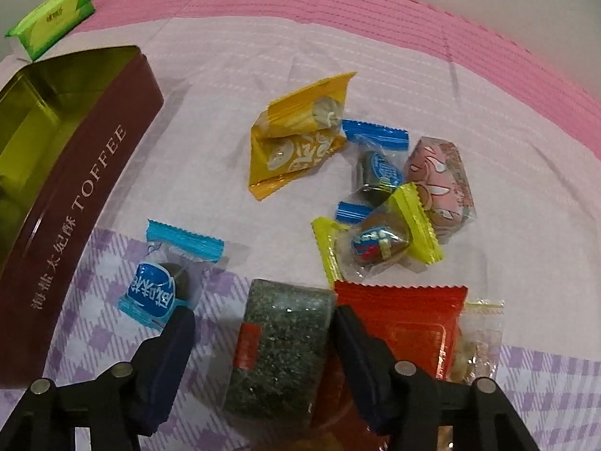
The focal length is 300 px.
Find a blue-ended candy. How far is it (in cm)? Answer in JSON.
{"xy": [165, 279], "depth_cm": 12.4}
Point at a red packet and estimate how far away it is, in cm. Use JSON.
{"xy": [413, 327], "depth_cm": 10.5}
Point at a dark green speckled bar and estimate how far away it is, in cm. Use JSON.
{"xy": [281, 350], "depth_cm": 10.9}
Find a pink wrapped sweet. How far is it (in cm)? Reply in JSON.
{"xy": [439, 178], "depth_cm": 12.7}
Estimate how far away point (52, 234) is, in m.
0.130
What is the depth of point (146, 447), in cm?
11.4
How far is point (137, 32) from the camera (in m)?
0.256
